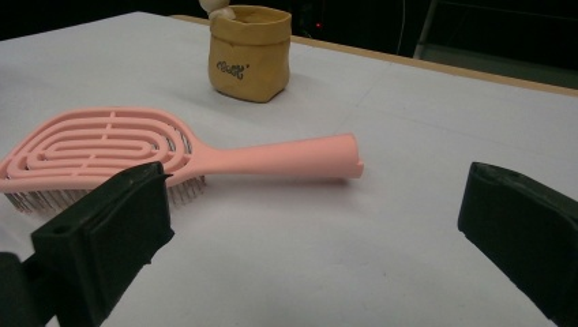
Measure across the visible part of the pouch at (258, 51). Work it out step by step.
Physical span ≈ 7.6 cm
Edges: (210, 50), (288, 53)
Span in pixels = sqrt((288 - 210)^2 + (53 - 50)^2) = 78 px
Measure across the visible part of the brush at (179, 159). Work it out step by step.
Physical span ≈ 5.8 cm
Edges: (176, 118), (184, 201)
Span in pixels = sqrt((184 - 176)^2 + (201 - 118)^2) = 83 px
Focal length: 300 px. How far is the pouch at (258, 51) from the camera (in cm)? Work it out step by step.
Depth = focal length * physical span / span in pixels = 300 * 7.6 / 78 = 29.2 cm
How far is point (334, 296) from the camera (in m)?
0.14
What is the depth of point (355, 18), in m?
1.70
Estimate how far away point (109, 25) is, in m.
0.51
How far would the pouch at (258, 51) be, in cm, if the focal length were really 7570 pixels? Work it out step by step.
Depth = focal length * physical span / span in pixels = 7570 * 7.6 / 78 = 737.6 cm
